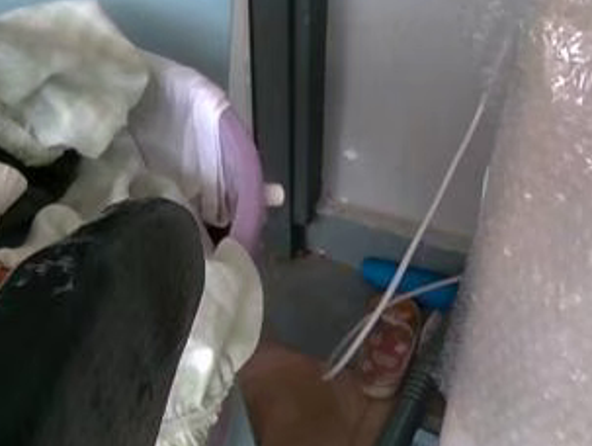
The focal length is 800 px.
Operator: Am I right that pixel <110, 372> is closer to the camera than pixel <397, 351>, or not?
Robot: Yes
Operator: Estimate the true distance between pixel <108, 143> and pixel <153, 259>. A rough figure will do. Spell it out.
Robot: Forty centimetres
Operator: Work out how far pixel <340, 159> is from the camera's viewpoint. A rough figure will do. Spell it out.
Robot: One hundred ten centimetres
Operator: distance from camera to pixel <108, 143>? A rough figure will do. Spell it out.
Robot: Forty-eight centimetres
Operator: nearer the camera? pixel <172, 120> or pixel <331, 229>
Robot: Pixel <172, 120>
